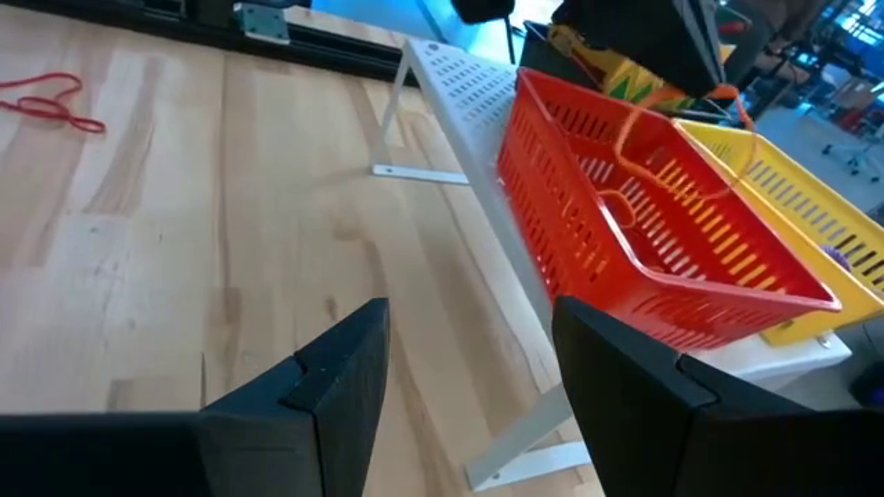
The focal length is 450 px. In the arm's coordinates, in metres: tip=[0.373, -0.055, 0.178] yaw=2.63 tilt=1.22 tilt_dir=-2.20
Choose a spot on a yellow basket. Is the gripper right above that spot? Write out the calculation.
Yellow basket: pixel (815, 220)
Spot straight below the gripper: below the image
Gap right in the image ≈ 0.264 m
Gap up in the image ≈ 0.170 m
Image right, in the arm's axes = (cos(yaw), sin(yaw)) = (cos(2.63), sin(2.63)) = (-0.872, 0.490)
Image up, in the arm's axes = (-sin(yaw), cos(yaw)) = (-0.490, -0.872)
Move = gap right × image right + gap up × image up = 0.264 × (-0.872, 0.490) + 0.170 × (-0.490, -0.872) = (-0.314, -0.019) m
Goal = tip + move = (0.373, -0.055) + (-0.314, -0.019) = (0.059, -0.074) m
Length of the move = √((-0.314)² + (-0.019)²) = 0.315 m
Lined up (within 0.02 m)? 0.315 ≥ 0.02, so no
